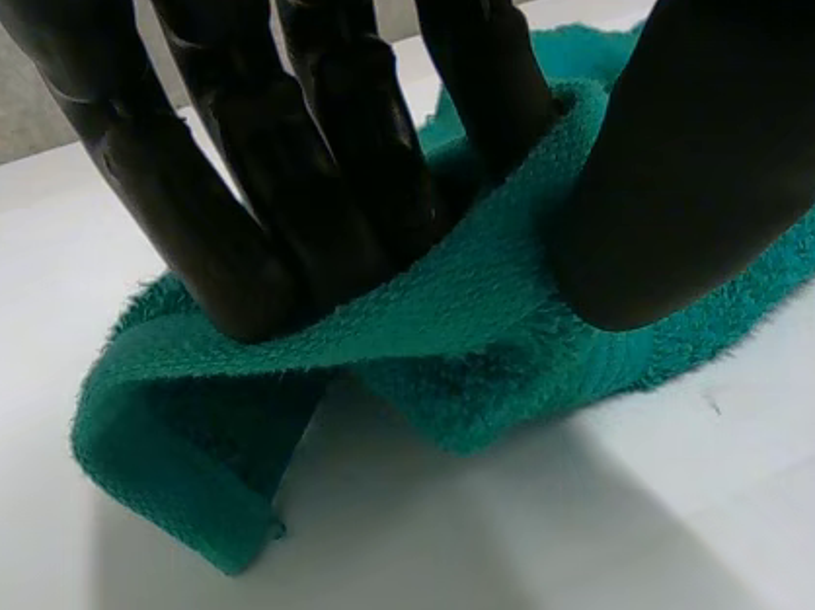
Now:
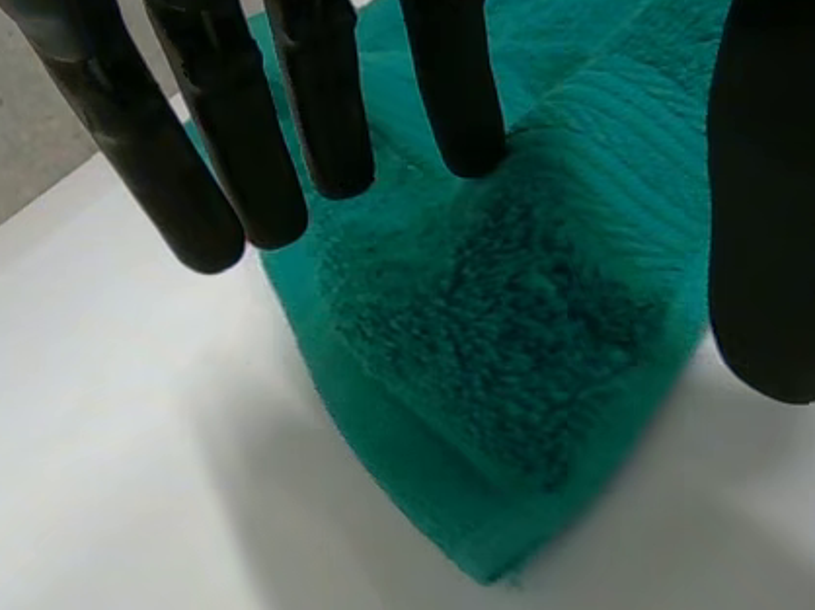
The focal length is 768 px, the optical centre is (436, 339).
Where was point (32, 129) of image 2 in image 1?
out of view
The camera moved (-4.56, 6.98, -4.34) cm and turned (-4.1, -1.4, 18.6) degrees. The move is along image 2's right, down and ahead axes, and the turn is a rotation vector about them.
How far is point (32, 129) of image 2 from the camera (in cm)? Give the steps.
Match in image 1: out of view, so can't triangulate
Depth by eye ≈ 57.1 cm
